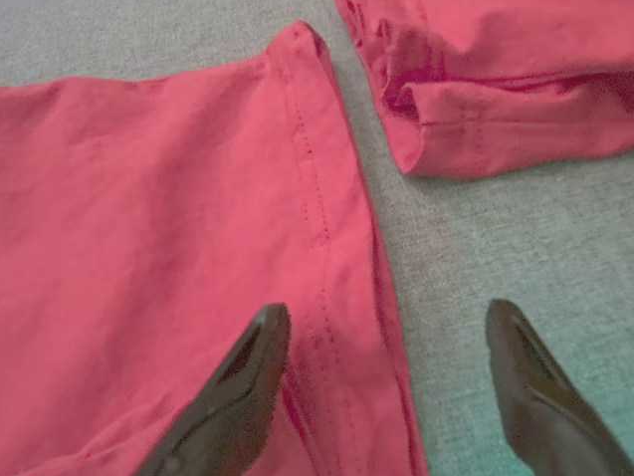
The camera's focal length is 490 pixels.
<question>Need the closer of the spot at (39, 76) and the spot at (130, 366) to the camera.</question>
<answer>the spot at (130, 366)</answer>
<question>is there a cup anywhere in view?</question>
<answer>no, there isn't a cup in view.</answer>
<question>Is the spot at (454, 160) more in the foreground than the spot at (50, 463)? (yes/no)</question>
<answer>no</answer>
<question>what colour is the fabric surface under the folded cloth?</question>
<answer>it's mostly grey, with a greenish tint towards the bottom right.</answer>
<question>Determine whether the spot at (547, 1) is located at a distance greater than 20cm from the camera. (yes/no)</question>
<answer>no</answer>
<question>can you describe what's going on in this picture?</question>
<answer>two pieces of pinkish-red cloth with stitched seams are lying on a grey woven surface, one on the left and another in the top right corner. the two dark gripper fingers come in from the bottom, with the left one over the cloth and the right one over the bare surface.</answer>
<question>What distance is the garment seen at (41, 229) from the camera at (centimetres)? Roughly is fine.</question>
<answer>~14cm</answer>
